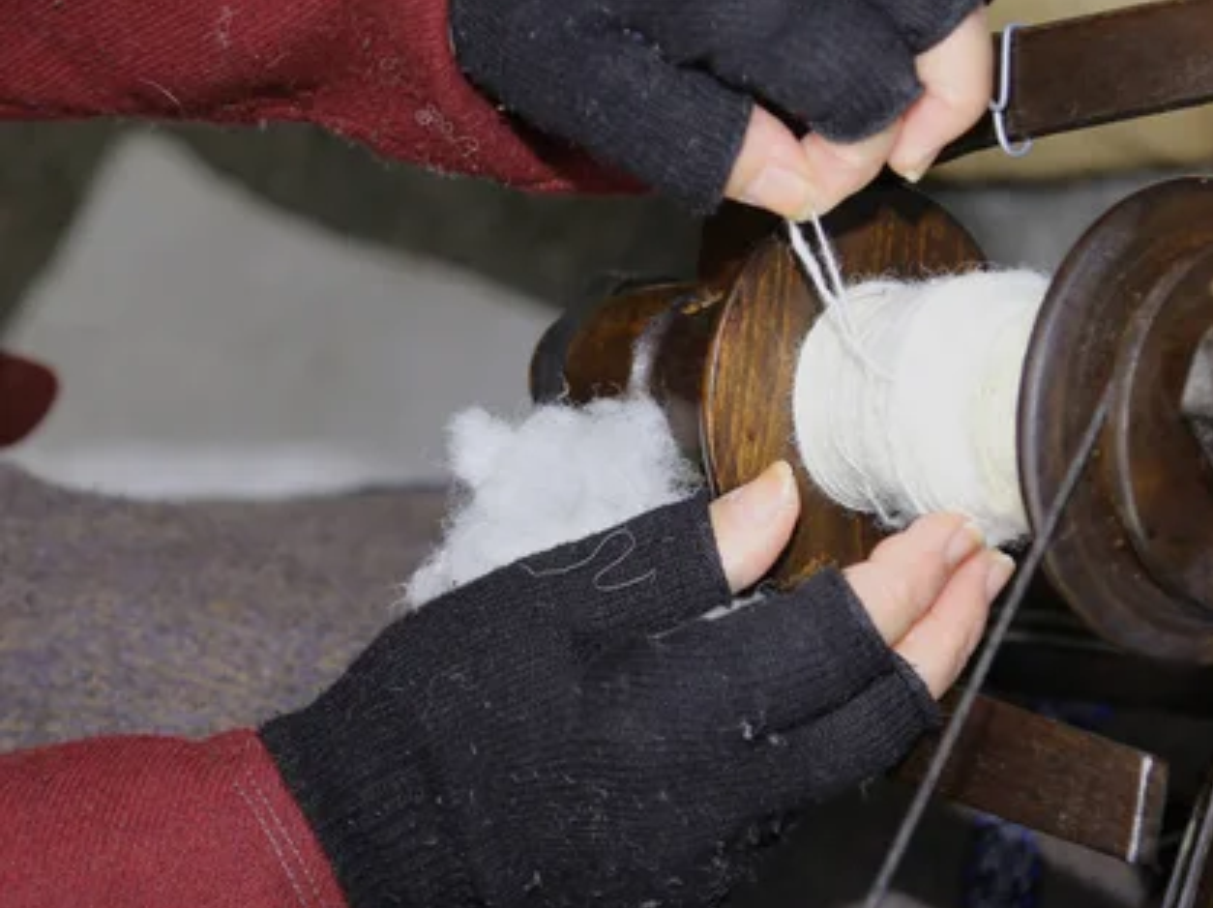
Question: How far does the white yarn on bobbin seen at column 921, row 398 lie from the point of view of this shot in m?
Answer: 0.736 m.

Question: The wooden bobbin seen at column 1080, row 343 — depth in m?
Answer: 0.680 m.

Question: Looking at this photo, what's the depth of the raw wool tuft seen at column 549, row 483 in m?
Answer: 0.802 m.

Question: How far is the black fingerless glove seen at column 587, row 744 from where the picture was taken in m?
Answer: 0.729 m.

